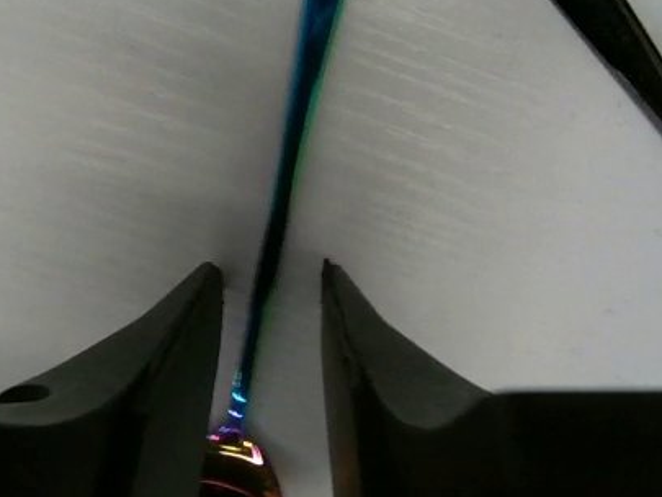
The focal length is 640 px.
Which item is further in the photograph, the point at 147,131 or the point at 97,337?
the point at 97,337

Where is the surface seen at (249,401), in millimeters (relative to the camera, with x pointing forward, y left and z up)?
(165, 21, -39)

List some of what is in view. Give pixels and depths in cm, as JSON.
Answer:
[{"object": "spoon", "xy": [322, 22], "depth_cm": 12.4}, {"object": "grained white tabletop", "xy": [22, 53], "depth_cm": 12.5}]

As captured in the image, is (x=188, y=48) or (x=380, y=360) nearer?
(x=380, y=360)

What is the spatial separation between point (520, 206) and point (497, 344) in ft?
0.119

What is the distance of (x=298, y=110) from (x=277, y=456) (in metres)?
0.094

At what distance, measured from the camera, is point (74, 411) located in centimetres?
6.6

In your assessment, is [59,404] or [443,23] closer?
[59,404]

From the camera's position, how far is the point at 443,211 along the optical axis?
14.3cm

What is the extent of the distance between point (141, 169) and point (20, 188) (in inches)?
1.11

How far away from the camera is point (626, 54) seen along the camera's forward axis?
0.128 m

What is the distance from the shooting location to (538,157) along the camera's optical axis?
138 millimetres

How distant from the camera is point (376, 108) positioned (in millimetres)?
132

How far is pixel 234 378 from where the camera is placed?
16.2cm

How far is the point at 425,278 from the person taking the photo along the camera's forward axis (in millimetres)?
151

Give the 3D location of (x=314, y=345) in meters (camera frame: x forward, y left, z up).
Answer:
(0.158, 0.004, -0.024)

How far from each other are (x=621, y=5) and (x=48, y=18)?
0.113 meters

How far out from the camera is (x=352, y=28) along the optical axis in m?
0.125
